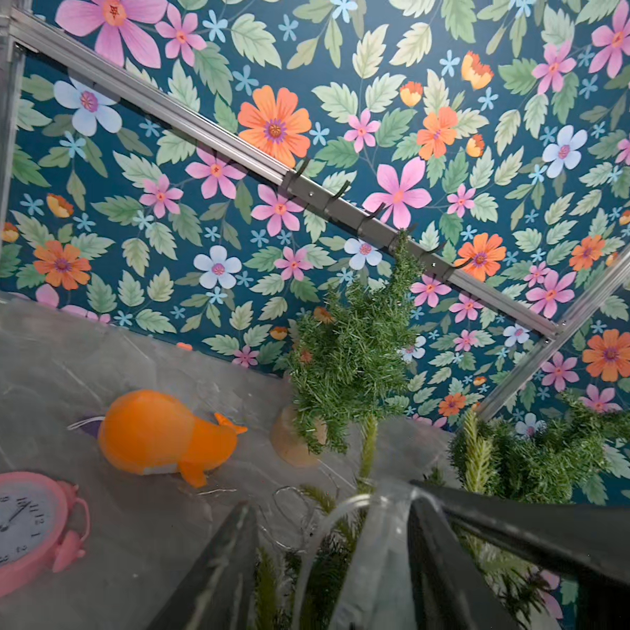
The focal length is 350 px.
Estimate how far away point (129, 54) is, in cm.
49.7
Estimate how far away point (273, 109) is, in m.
0.563
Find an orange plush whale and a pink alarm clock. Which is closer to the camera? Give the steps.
Orange plush whale: at (154, 438), depth ~ 46.3 cm
Pink alarm clock: at (0, 536), depth ~ 35.4 cm
Comparison: 35.4 < 46.3
Closer to the camera: pink alarm clock
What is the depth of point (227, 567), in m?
0.067
